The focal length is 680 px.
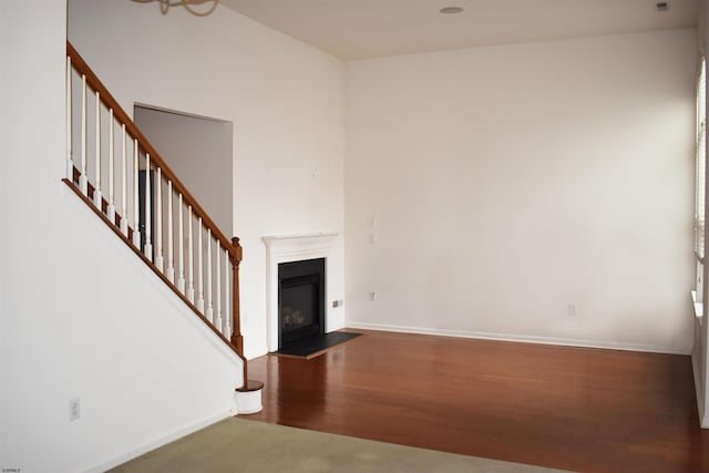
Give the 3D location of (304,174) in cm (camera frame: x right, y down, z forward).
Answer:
(-58, -72, 785)

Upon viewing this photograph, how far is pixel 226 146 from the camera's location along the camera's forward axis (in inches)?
262

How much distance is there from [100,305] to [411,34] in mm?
4845

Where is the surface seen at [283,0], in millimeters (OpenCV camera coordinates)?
(-649, -2142, 6160)

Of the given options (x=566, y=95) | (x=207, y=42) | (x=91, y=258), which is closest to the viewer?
(x=91, y=258)

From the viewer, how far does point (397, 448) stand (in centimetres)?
425

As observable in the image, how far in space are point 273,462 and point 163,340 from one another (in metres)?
1.06

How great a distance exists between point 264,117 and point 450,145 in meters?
2.34

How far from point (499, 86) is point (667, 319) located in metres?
3.17

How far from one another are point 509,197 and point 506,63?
1.55 m

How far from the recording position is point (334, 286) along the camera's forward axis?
855 cm

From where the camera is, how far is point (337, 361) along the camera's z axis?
22.1 ft

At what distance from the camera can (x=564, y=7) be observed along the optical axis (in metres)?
6.40

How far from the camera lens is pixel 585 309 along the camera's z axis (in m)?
7.55

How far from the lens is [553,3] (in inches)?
248

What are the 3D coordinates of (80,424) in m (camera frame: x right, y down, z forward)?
(-1.51, 1.04, 3.73)

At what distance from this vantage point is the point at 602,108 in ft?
24.4

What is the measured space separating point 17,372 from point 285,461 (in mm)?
1565

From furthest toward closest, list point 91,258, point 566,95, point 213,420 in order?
point 566,95
point 213,420
point 91,258

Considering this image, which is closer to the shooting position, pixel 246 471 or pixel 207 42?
pixel 246 471

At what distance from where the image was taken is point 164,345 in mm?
4371

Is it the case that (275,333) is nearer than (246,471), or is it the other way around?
(246,471)
